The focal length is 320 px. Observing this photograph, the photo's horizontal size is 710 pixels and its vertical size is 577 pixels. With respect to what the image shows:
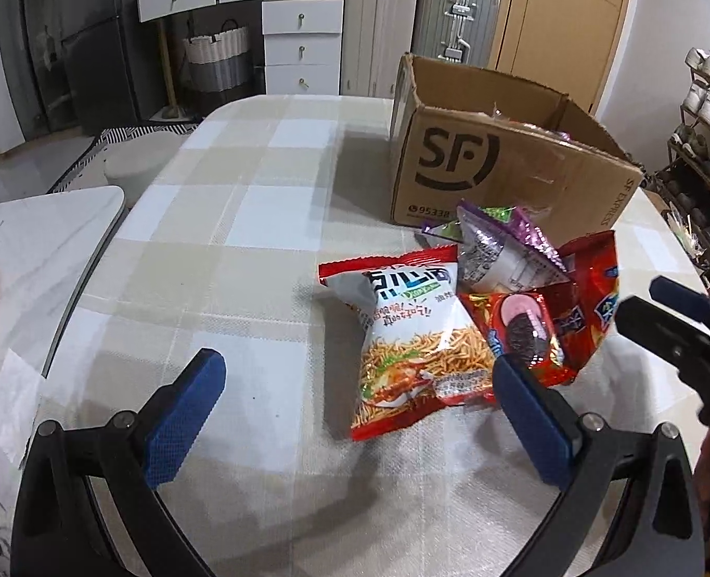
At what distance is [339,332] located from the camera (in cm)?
22.6

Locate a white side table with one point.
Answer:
[55,225]

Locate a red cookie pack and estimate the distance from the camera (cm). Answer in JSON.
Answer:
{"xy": [524, 329], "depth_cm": 19.9}

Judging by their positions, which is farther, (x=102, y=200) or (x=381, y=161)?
(x=102, y=200)

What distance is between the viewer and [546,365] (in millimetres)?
188

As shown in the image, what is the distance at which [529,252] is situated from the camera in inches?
8.12

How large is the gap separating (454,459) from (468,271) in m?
0.14

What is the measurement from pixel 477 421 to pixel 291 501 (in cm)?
12.8

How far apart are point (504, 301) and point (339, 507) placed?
17.5 cm

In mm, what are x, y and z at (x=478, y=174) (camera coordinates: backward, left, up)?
(-232, -100, 90)

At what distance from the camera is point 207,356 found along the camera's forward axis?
0.10 meters

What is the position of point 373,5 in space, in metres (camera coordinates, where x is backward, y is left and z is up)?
(-1.036, -0.081, 1.292)

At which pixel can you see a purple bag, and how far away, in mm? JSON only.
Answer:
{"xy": [508, 251], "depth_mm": 209}

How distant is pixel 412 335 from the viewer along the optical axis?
16.8cm

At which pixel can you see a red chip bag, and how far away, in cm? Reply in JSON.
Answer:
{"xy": [591, 287], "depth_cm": 19.3}

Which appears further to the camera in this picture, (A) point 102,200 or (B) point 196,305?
(A) point 102,200

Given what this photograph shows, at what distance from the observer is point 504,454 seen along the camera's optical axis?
0.572ft

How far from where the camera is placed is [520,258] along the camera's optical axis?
209mm

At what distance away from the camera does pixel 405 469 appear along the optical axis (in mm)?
171

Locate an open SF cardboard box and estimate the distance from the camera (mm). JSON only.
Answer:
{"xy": [498, 168], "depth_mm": 224}

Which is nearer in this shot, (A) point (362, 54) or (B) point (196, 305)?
(B) point (196, 305)

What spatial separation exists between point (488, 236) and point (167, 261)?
26.6 cm

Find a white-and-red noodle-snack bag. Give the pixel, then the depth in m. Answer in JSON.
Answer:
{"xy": [409, 345], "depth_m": 0.166}
